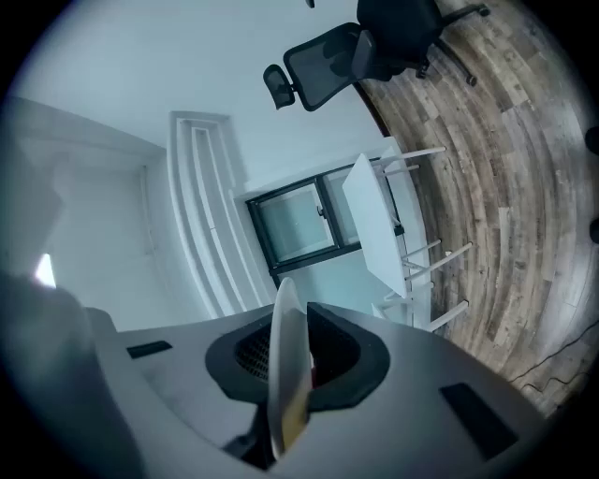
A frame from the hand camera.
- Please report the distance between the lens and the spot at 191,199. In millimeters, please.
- 1025 mm
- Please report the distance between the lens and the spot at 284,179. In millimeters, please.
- 1289 mm
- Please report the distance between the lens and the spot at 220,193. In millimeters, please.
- 1351 mm
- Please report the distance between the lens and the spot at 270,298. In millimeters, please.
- 1451 mm
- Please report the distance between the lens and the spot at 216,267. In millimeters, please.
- 1097 mm
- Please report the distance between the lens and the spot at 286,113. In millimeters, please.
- 1171 mm
